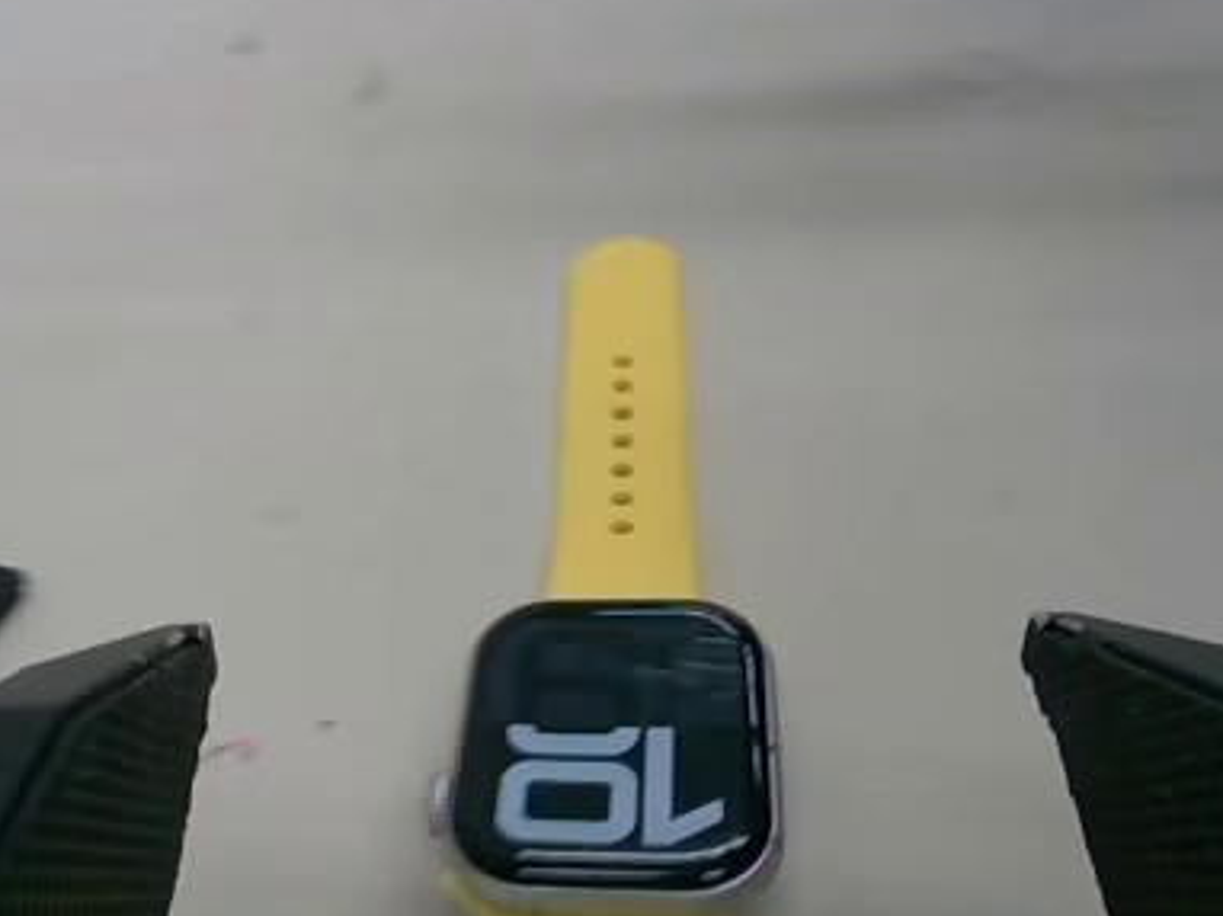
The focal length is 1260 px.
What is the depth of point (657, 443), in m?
0.20
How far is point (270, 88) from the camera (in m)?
0.33
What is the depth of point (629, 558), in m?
0.18
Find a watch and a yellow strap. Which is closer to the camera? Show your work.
Watch: pixel (606, 815), depth ≈ 12.9 cm
Yellow strap: pixel (629, 510), depth ≈ 18.6 cm
Comparison: 12.9 < 18.6
Closer: watch
